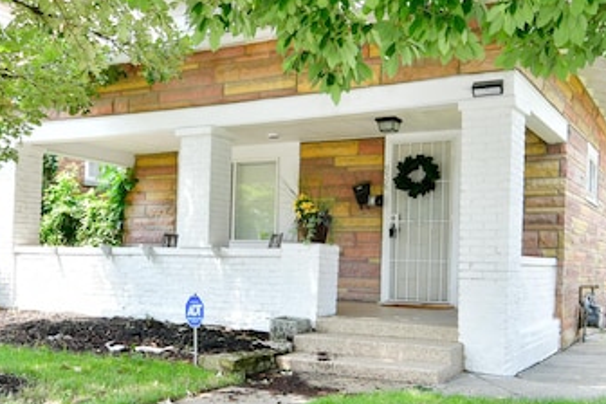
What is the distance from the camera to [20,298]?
360 inches

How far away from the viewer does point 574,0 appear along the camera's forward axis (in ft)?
9.44

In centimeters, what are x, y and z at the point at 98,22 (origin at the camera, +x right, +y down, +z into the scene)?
(-190, -165, 623)

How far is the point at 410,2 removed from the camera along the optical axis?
325cm

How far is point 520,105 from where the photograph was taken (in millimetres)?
6151

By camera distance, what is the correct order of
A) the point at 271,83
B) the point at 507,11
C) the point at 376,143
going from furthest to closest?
the point at 376,143 > the point at 271,83 > the point at 507,11

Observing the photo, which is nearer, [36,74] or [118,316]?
[36,74]

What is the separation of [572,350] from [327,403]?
4763 millimetres

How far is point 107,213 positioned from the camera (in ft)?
36.3

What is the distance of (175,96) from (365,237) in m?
3.08

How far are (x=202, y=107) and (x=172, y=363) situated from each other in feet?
10.9

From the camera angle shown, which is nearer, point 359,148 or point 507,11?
point 507,11

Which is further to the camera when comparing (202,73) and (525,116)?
(202,73)

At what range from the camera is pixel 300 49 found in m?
3.50

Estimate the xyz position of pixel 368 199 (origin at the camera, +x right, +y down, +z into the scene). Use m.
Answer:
(0.89, -0.02, 8.88)

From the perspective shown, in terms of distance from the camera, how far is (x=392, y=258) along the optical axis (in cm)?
869

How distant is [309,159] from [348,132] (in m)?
0.88

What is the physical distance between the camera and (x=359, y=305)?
8.40m

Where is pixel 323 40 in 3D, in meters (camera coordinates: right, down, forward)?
(0.10, -0.80, 3.37)

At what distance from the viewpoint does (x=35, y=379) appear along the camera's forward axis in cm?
503

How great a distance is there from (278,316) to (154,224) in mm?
4036

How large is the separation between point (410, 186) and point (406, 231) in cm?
60

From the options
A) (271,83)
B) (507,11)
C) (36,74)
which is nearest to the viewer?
(507,11)
